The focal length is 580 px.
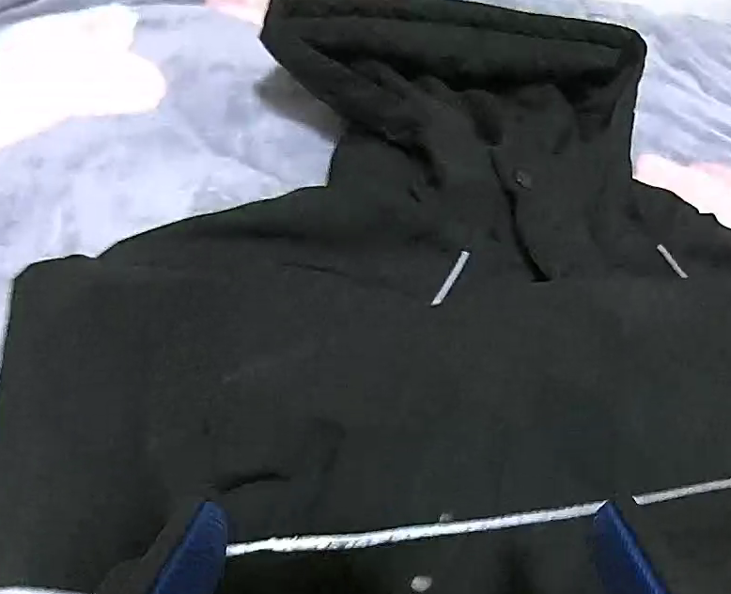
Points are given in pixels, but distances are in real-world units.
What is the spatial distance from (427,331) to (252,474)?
0.302ft

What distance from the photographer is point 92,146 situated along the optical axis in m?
0.340

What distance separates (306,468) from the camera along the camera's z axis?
184 mm

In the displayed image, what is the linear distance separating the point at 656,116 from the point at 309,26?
35.2cm

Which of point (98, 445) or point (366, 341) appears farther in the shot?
point (366, 341)

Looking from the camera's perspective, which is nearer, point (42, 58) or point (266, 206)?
point (266, 206)

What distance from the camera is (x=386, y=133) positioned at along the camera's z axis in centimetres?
34.0

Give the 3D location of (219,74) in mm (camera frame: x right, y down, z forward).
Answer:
(-117, -176, 429)

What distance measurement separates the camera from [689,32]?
659 millimetres

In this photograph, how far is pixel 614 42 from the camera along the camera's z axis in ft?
1.261

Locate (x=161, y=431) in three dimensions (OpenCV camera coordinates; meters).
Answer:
(-0.071, 0.045, 0.189)

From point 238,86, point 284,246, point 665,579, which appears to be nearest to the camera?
point 665,579

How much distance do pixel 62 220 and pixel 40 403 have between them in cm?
14.0

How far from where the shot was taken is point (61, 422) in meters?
0.184

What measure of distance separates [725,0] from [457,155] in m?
0.800

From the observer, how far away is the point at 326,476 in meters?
0.181

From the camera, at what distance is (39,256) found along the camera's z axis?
0.889 feet

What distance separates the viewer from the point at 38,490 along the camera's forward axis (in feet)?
0.535

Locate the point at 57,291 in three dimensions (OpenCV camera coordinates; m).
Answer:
(-0.127, -0.004, 0.217)

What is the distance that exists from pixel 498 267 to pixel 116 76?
1.096 feet

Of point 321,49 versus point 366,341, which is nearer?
point 366,341

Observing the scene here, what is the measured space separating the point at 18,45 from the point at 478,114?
429mm

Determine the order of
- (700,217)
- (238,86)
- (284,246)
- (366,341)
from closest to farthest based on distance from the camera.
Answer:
1. (366,341)
2. (284,246)
3. (700,217)
4. (238,86)
